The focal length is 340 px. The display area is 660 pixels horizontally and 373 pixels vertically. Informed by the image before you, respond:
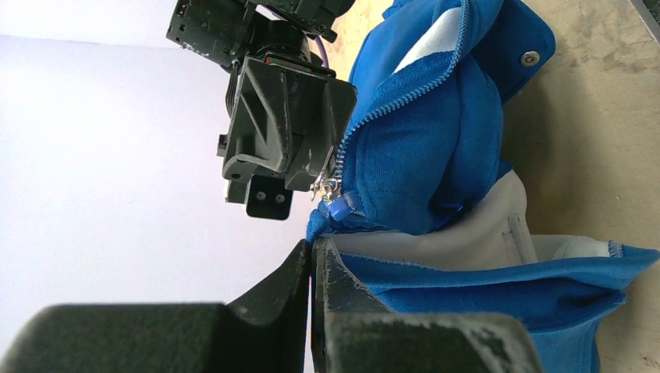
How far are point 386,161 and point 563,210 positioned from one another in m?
0.218

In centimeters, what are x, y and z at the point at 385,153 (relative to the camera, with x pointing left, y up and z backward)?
(-2.4, 1.6, -15.6)

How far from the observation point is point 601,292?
0.675ft

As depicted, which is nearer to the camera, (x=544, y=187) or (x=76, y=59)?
(x=544, y=187)

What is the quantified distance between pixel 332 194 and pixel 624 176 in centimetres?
23.0

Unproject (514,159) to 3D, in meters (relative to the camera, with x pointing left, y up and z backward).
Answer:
(-0.176, 0.028, -0.326)

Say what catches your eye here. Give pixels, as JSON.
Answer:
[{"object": "silvery zipper slider", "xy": [327, 187]}]

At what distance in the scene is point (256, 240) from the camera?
2.620ft

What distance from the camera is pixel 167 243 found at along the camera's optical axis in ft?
2.392

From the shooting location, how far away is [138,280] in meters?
0.686

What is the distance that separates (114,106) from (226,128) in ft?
0.869

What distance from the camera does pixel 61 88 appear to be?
0.781 m

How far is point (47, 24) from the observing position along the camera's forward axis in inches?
30.63

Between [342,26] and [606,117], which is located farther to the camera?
[342,26]

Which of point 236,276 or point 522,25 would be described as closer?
point 522,25

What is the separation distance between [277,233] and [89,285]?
390 millimetres

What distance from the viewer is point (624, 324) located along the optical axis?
0.248 meters

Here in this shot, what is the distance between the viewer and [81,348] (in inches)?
1.24
